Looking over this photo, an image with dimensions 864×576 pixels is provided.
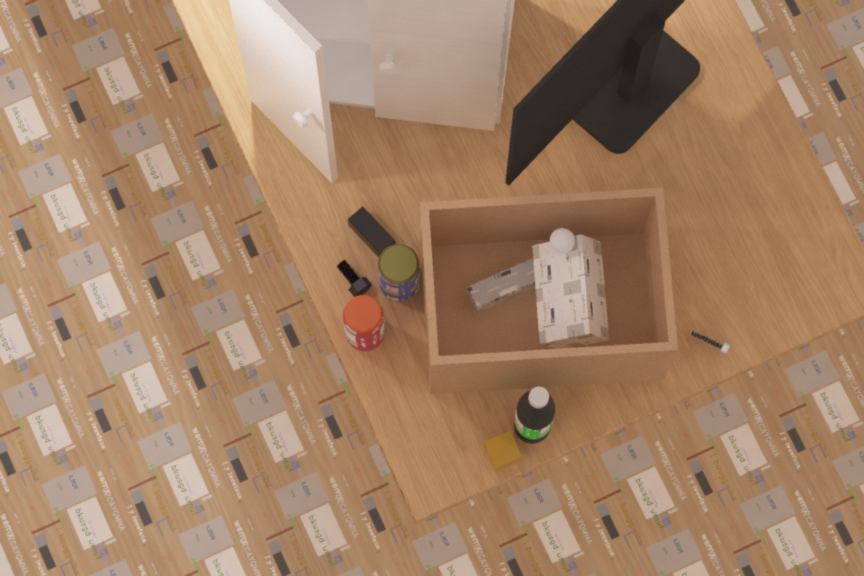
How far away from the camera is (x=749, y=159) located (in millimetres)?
3963

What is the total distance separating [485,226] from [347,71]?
1.257ft

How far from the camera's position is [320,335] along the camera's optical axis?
4.667m

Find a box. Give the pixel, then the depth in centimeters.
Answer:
[571,294], 376.7 centimeters

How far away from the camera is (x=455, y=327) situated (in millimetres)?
3888

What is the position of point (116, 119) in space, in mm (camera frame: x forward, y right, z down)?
(4776, -632, -338)

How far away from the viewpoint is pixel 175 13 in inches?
190.22

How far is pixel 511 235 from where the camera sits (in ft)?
12.749

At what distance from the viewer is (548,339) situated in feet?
12.386

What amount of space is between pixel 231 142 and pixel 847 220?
1.376 meters

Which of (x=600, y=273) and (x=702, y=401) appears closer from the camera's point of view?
(x=600, y=273)

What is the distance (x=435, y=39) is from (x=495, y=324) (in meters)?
0.540

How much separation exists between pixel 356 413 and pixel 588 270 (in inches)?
38.61

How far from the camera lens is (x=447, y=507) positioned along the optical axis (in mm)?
3819

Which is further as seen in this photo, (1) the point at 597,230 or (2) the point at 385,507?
(2) the point at 385,507

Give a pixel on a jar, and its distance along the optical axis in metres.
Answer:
(364, 323), 3.752 metres

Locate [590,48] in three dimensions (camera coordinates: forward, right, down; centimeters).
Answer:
(354.3, 23.6, -35.6)

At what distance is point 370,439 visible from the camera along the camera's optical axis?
461.6 centimetres

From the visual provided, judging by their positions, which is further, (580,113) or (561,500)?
(561,500)
